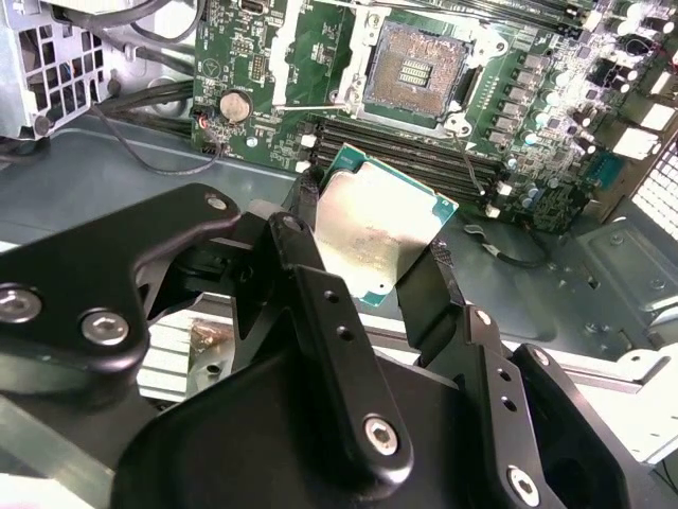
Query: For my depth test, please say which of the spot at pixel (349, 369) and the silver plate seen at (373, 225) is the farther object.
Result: The silver plate seen at (373, 225)
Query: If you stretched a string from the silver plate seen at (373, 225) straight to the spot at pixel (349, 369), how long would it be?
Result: 7.9 cm
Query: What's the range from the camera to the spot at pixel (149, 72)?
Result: 29.8 cm
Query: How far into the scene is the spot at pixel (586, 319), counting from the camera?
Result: 25.7 cm
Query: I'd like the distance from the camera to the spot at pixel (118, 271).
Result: 7.2 cm
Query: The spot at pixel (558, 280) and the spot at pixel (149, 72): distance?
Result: 32.4 cm
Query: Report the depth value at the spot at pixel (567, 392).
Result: 10.2 cm
